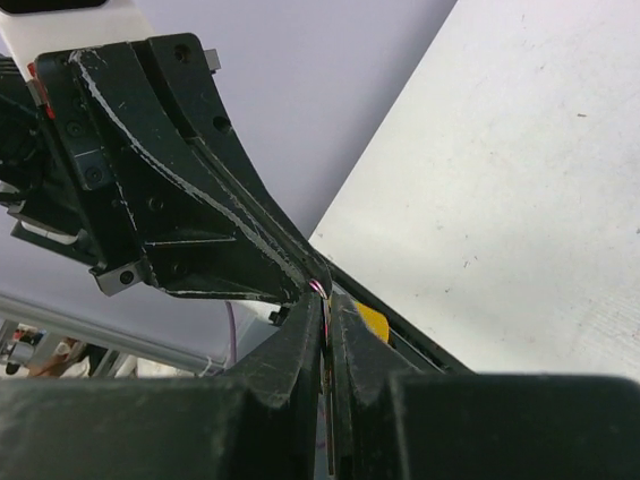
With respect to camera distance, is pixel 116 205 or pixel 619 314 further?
pixel 619 314

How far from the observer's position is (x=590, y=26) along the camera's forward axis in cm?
60.3

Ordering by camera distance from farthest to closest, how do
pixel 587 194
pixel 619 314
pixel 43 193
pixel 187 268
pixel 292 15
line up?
pixel 292 15, pixel 587 194, pixel 619 314, pixel 43 193, pixel 187 268

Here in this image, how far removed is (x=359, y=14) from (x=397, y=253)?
1.543ft

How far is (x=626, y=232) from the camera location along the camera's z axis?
1.486 ft

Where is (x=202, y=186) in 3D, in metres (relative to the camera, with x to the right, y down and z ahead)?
(-0.043, -0.019, 0.163)

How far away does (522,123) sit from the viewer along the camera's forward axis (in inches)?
24.35

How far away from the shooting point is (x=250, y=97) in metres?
0.801

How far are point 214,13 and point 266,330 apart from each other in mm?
565

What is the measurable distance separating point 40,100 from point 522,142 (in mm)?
587

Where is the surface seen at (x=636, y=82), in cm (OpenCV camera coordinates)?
(37.7, -18.9, 51.8)

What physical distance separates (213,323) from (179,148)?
2.524 ft

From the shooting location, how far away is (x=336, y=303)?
13.2cm

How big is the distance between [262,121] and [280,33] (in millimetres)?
155

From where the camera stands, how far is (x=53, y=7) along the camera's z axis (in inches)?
6.79

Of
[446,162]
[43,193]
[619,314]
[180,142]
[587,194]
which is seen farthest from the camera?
[446,162]

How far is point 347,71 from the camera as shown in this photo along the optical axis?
86.5cm

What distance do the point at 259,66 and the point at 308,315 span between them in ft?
2.475

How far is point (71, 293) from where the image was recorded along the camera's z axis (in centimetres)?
75.7

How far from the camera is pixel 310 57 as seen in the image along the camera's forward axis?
32.48 inches

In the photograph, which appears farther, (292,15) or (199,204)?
(292,15)

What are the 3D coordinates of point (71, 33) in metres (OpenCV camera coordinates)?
(-0.097, -0.081, 0.178)

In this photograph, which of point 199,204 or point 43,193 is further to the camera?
point 43,193
